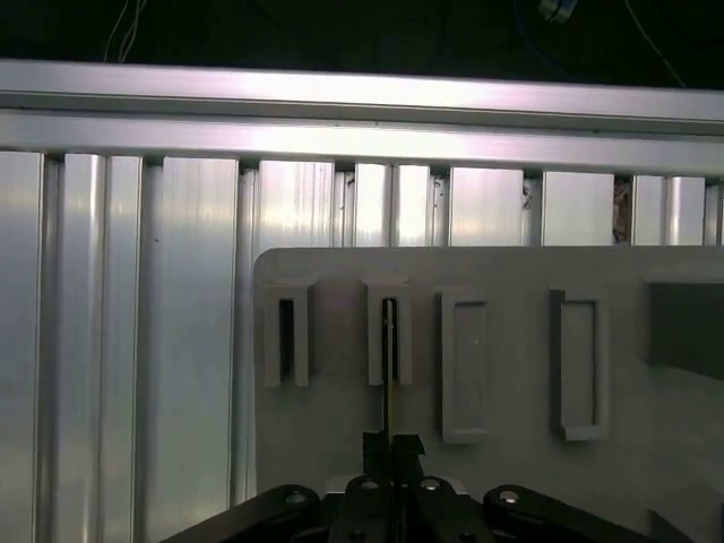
Operator: How far from the camera would you say the grey fixture plate seen at <329, 420> is, in inches?
Robot: 7.1 in
Operator: distance between the spot at <686, 299> and the slotted block seen at <373, 328>, in inches?
Robot: 4.6 in
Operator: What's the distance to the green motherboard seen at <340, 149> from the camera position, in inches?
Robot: not in this picture
Operator: dist the spot at <362, 22> to the spot at <439, 299>, in inches?
Robot: 39.7 in
Operator: How far back from the lens is the neighbour block seen at <273, 333>, in inches?
Robot: 6.2 in
Operator: i need the depth for the spot at <333, 472>
Give it in inches.
Robot: 7.1 in
